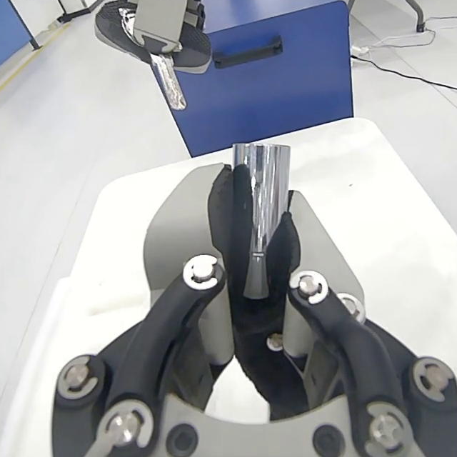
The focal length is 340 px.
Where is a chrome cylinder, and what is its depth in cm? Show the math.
Position in the image: (268, 162)
Endpoints: (261, 143), (261, 298)
Apparent span = 298 - 143 = 155 px
Real span ≈ 5.1 cm
Distance = focal length · real span / apparent span = 340 · 5.1 / 155 = 11.2 cm
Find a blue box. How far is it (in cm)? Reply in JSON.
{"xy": [278, 73], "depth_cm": 71.3}
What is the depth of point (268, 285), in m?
0.11
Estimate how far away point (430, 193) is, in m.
1.32
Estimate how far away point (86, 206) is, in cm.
174.4
